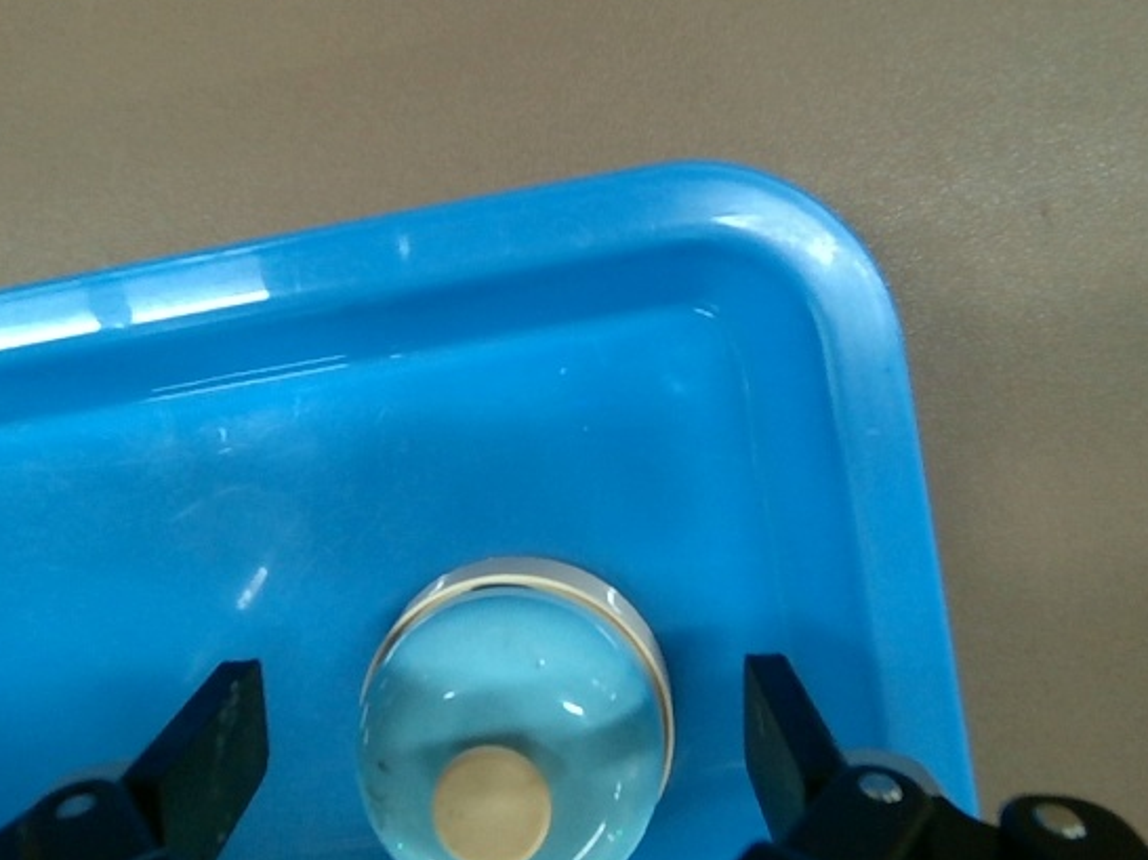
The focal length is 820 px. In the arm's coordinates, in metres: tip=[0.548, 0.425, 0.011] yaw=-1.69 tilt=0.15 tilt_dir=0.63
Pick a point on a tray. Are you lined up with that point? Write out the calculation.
Tray: pixel (158, 472)
Where the gripper would land: (504, 671)
Error right in the image ~ -0.078 m
Error up in the image ~ 0.040 m
Image right, in the arm's axes = (cos(yaw), sin(yaw)) = (cos(-1.69), sin(-1.69)) = (-0.119, -0.993)
Image up, in the arm's axes = (-sin(yaw), cos(yaw)) = (0.993, -0.119)
Move = error right * image right + error up * image up = -0.078 * (-0.119, -0.993) + 0.040 * (0.993, -0.119) = (0.049, 0.073) m
Goal = tip + move = (0.548, 0.425) + (0.049, 0.073) = (0.597, 0.498) m
Length of the move = sqrt(0.049**2 + 0.073**2) = 0.088 m
Lined up (within 0.02 m)? 0.088 >= 0.02, so no
